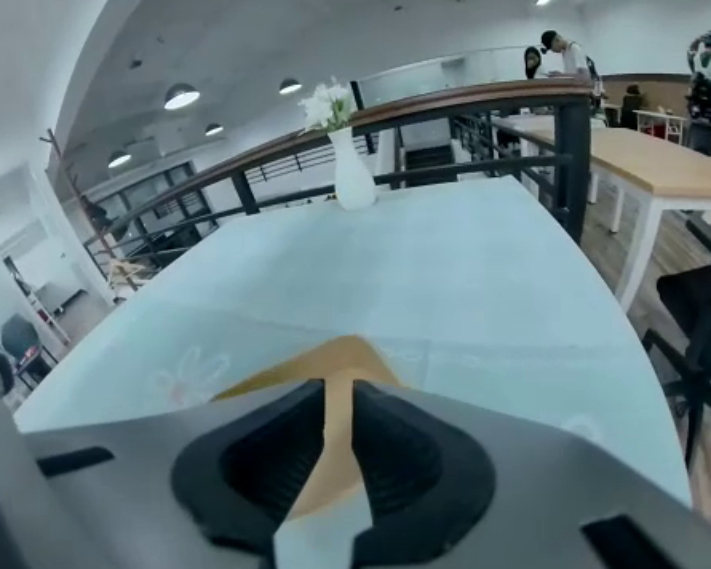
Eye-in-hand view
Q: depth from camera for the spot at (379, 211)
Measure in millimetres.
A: 557 millimeters.
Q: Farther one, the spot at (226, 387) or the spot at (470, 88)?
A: The farther one is the spot at (470, 88).
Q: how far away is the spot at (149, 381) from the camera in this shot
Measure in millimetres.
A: Looks like 269 millimeters.
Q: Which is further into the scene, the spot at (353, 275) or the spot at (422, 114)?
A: The spot at (422, 114), I'd say.
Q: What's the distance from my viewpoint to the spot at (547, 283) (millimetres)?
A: Approximately 256 millimeters.
